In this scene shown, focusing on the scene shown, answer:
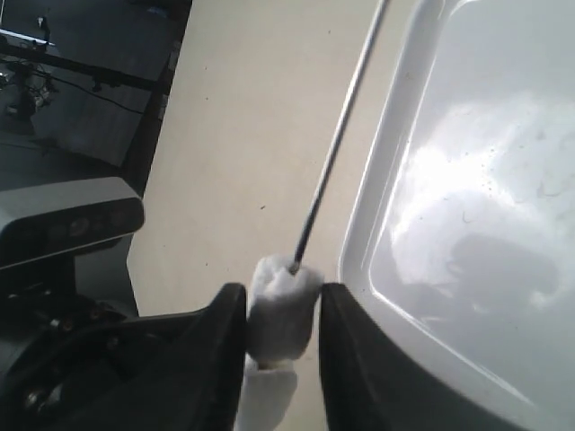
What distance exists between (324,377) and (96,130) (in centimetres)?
175.6

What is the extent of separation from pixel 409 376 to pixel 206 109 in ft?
1.751

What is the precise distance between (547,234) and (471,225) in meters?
0.033

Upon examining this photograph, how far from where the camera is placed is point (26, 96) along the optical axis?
7.726ft

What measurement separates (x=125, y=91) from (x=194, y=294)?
1226mm

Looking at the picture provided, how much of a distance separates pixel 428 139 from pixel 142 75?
151.5cm

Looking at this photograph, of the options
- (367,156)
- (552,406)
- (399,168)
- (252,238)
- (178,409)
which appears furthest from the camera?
(252,238)

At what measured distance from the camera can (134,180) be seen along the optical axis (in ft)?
5.780

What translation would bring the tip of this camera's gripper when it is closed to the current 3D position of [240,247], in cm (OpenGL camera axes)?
(-4.2, -1.5, -28.8)

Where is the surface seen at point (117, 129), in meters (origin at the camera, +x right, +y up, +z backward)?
(-0.626, 0.248, -1.646)

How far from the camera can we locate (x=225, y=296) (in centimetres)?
10.5

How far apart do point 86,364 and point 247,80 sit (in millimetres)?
345

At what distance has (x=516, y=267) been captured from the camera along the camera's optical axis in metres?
0.174

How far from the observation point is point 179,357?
79 millimetres

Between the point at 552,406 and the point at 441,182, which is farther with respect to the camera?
the point at 441,182

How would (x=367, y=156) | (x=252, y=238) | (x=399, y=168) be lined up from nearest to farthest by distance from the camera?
1. (x=399, y=168)
2. (x=367, y=156)
3. (x=252, y=238)

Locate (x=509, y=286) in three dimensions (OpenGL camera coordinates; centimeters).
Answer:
(8.7, -3.5, -17.5)

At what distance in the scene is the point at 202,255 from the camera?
48.9cm

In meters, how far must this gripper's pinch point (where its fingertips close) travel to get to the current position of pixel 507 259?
0.106

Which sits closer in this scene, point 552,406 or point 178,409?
point 178,409

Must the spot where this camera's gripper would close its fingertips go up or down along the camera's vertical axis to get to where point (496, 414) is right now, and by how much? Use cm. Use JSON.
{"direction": "down", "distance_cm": 5.1}

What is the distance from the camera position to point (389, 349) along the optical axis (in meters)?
0.084

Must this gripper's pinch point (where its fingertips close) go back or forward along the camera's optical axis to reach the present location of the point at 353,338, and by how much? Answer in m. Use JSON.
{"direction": "back", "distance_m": 0.033}

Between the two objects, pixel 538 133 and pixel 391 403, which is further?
pixel 538 133

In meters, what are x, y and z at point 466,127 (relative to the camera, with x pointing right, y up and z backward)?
(0.084, 0.032, -0.207)

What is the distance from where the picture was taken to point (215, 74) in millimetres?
566

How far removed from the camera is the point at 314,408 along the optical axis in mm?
274
